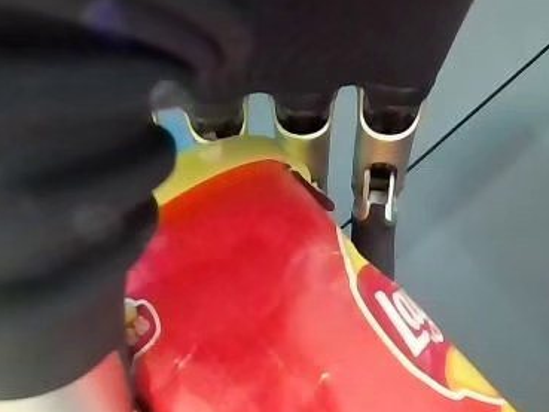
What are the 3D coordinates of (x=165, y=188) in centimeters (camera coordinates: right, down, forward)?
(-2.2, -0.3, 9.9)

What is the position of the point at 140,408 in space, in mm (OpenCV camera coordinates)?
(-26, 39, 88)

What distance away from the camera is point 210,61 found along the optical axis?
65 mm

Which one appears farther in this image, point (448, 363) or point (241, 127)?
point (241, 127)

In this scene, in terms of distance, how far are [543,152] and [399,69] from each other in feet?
0.701

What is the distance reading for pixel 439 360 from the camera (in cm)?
8.4

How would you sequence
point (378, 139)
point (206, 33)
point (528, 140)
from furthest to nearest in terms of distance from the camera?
point (528, 140), point (378, 139), point (206, 33)

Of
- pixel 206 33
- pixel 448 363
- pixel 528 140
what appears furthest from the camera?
pixel 528 140

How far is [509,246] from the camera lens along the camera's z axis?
0.834 ft

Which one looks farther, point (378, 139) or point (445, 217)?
point (445, 217)

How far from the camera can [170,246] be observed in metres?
0.094

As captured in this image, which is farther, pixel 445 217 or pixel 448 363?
pixel 445 217

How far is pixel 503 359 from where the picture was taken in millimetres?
245

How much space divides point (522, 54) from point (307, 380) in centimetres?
26.0

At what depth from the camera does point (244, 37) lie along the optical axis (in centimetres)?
6.6

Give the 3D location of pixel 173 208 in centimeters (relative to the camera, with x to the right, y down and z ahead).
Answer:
(-2.0, 0.1, 9.6)

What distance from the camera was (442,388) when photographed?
0.080 m

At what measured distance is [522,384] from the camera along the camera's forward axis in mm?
240

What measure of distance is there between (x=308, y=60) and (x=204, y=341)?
0.054 m

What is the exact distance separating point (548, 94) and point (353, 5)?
0.242 metres

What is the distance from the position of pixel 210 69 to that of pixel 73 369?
48mm

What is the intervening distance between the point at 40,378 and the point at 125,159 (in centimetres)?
3.5

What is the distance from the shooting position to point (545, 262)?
248 mm
